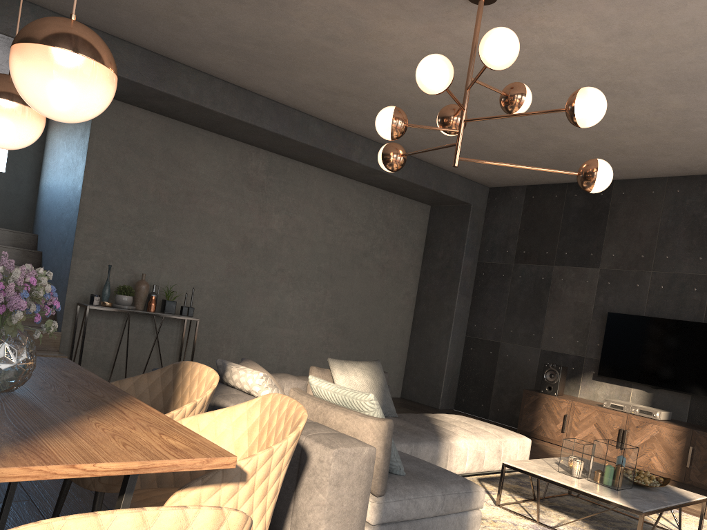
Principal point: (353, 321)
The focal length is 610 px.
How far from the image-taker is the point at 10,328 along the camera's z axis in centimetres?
168

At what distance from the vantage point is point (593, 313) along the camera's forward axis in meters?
6.94

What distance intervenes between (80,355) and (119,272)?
92 cm

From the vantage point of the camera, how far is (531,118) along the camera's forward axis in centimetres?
536

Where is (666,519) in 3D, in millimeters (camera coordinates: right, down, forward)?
(2219, 1412, 4321)

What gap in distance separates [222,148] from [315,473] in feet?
15.7

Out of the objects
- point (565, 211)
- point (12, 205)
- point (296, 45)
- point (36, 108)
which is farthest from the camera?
point (565, 211)

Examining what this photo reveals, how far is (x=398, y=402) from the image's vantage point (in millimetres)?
8155

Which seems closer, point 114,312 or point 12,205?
point 114,312

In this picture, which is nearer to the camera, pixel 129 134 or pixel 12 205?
pixel 129 134

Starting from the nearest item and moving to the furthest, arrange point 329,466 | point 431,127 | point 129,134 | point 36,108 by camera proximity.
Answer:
point 36,108, point 329,466, point 431,127, point 129,134

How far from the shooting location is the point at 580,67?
4.23 meters

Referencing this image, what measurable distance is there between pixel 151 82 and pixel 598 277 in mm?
5069

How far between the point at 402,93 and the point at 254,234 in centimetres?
243

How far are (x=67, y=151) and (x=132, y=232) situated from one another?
1120mm

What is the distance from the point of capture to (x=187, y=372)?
2.61m

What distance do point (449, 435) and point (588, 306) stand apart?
3.38m

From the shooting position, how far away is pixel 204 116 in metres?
5.86

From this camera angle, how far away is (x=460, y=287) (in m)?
8.10

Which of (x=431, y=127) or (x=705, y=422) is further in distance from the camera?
(x=705, y=422)

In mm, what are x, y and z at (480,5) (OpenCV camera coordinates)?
(721, -1788, 3451)

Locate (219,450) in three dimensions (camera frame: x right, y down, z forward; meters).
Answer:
(-0.33, 0.32, 1.52)

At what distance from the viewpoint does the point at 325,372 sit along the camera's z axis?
4561 mm
